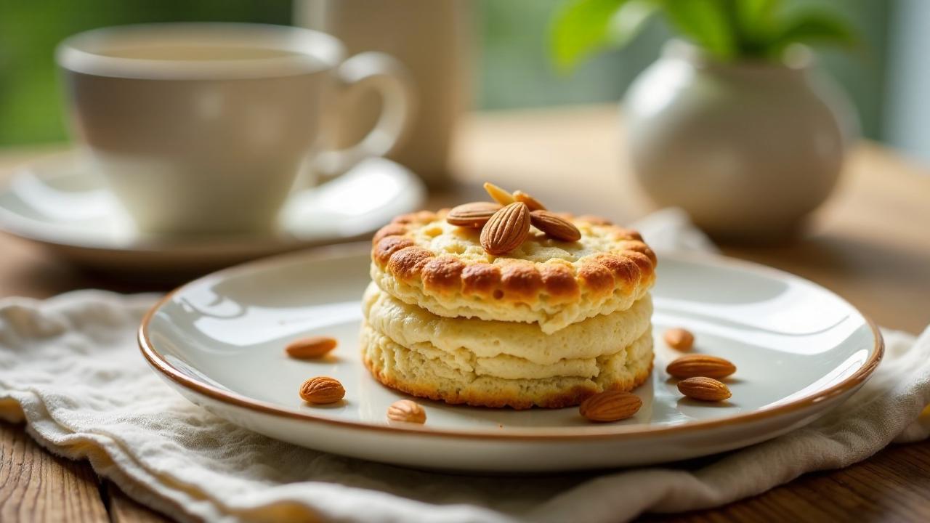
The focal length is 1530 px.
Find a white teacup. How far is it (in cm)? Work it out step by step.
Pixel: (219, 115)
Endpoints: (73, 121), (408, 110)
Span in pixels = sqrt((408 - 73)**2 + (121 - 110)**2) = 335 px
Actual span ~ 13.1 cm
Distance from the camera = focal length * actual span / span in pixels = 1530 * 13.1 / 335 = 59.8 cm
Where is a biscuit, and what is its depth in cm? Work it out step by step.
Pixel: (498, 389)
Endpoints: (369, 370), (645, 378)
Span in pixels = sqrt((645 - 369)**2 + (378 - 370)**2) = 276 px
Actual span ~ 7.7 cm
Distance from the camera = focal length * actual span / span in pixels = 1530 * 7.7 / 276 = 42.7 cm
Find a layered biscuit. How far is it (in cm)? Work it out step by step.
Pixel: (508, 314)
Endpoints: (364, 311), (648, 317)
Span in pixels = sqrt((648 - 364)**2 + (317 - 311)**2) = 284 px
Actual span ~ 7.9 cm
Distance from the camera = focal length * actual span / span in pixels = 1530 * 7.9 / 284 = 42.6 cm
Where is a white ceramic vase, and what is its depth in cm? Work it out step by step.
Pixel: (737, 141)
Endpoints: (625, 112), (839, 166)
Span in pixels = sqrt((839 - 625)**2 + (166 - 112)**2) = 221 px
Actual span ~ 9.2 cm
Distance from the camera = focal length * actual span / span in pixels = 1530 * 9.2 / 221 = 63.7 cm
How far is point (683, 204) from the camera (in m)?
0.649
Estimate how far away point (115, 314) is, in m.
0.509
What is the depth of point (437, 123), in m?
0.738
